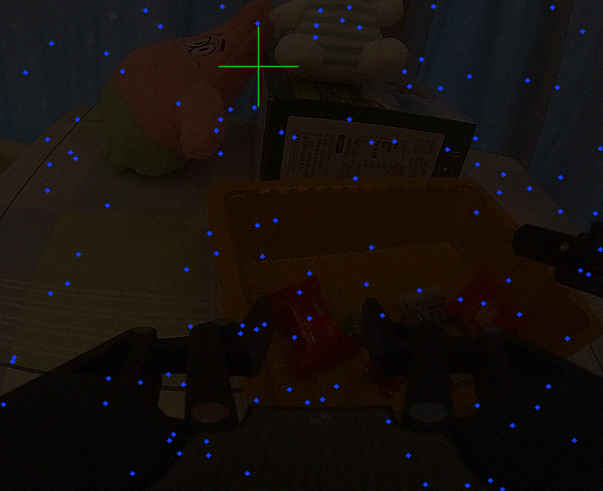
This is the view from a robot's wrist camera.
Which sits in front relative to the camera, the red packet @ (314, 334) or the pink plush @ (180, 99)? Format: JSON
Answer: {"value": "red packet"}
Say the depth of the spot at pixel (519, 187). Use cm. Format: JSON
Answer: {"value_cm": 52.9}
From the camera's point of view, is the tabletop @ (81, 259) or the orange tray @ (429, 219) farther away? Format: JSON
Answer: {"value": "orange tray"}
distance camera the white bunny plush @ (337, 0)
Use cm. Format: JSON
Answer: {"value_cm": 27.2}
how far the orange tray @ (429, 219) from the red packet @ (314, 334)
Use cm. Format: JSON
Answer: {"value_cm": 18.8}
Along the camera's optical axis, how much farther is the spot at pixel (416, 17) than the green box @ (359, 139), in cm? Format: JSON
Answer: {"value_cm": 15.4}
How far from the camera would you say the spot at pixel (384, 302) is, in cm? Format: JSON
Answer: {"value_cm": 31.0}
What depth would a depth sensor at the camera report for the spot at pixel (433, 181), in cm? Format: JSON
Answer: {"value_cm": 34.7}
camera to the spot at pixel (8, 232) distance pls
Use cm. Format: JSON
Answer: {"value_cm": 28.6}
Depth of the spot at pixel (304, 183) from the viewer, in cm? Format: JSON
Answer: {"value_cm": 30.6}
